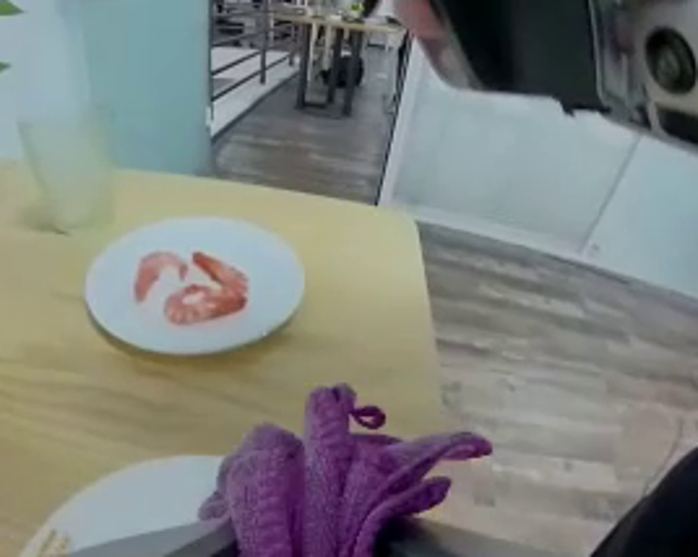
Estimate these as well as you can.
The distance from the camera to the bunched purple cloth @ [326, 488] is 0.090 m.
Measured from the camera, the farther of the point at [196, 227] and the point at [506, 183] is the point at [506, 183].
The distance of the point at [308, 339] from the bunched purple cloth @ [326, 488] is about 0.154 m.
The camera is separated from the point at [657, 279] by 1.969 m.
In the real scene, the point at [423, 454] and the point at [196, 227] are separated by 0.269 m, point to point.
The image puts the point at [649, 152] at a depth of 1.646 m.
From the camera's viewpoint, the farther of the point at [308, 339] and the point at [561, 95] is the point at [308, 339].
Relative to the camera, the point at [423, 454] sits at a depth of 0.097 m.
